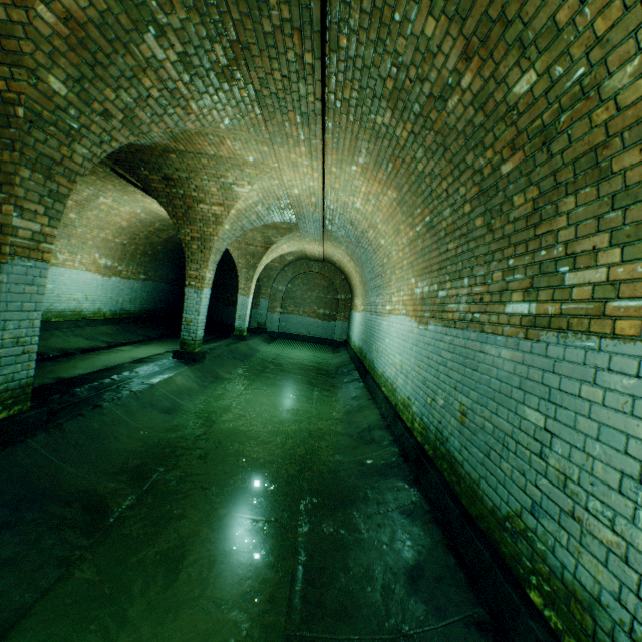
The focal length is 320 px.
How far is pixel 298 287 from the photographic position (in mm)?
18188

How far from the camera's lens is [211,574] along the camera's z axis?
8.66ft

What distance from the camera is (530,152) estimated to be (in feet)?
7.33

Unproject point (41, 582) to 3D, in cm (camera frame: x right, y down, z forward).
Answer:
(-195, 182, 224)

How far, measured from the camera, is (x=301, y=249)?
14.7 meters

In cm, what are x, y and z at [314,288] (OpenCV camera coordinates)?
(-37, -185, 1819)

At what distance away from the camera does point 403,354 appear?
5637mm

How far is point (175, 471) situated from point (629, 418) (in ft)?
14.3

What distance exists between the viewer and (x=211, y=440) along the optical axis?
500 centimetres

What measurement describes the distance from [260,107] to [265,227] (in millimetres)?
7257

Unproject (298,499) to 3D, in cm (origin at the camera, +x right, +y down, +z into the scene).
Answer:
(-27, 213, 383)

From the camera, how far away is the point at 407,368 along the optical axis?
527 centimetres

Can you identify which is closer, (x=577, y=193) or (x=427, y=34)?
(x=577, y=193)

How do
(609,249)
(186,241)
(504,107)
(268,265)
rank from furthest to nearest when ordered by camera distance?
(268,265) → (186,241) → (504,107) → (609,249)

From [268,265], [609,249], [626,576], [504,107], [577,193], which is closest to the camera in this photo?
[626,576]

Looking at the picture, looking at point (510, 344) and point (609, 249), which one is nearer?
point (609, 249)

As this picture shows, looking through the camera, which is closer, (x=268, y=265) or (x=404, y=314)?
(x=404, y=314)

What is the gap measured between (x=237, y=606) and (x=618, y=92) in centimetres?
395

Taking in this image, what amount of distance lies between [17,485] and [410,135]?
5.25 meters

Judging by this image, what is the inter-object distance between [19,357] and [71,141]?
230 centimetres

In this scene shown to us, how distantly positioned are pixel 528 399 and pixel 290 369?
9.34 metres

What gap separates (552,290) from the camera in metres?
2.11

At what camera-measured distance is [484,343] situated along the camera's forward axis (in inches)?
115
